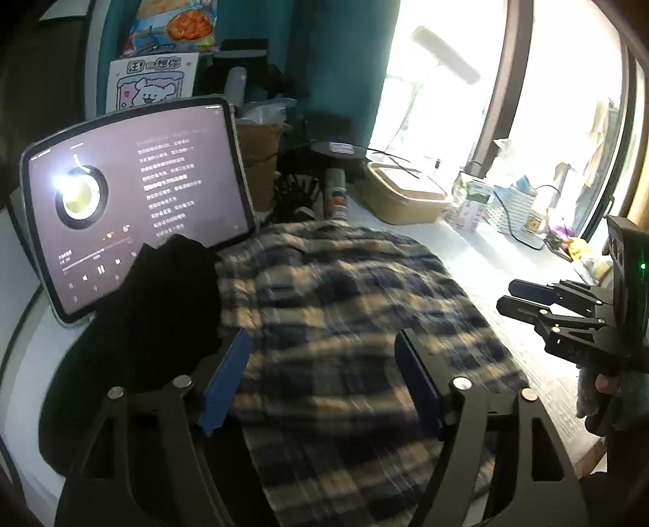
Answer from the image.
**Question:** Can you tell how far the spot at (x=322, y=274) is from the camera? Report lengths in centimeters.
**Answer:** 18.7 cm

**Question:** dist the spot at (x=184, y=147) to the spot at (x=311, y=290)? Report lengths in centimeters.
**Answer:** 19.6 cm

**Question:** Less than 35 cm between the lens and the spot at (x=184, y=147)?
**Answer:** yes

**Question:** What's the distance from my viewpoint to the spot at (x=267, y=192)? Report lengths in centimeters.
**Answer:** 32.4 cm

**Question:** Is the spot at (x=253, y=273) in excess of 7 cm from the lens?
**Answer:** yes

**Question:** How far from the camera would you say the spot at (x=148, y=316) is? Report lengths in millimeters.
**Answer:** 160 mm

